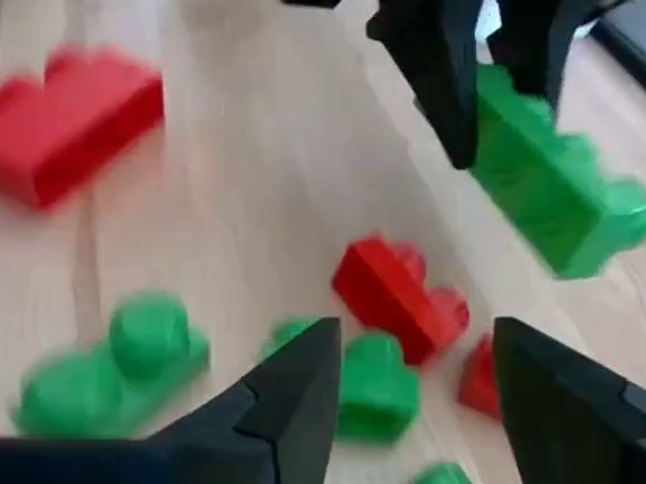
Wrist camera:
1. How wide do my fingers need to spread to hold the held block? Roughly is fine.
About 40 millimetres.
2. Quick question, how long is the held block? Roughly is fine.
It's about 75 millimetres long.
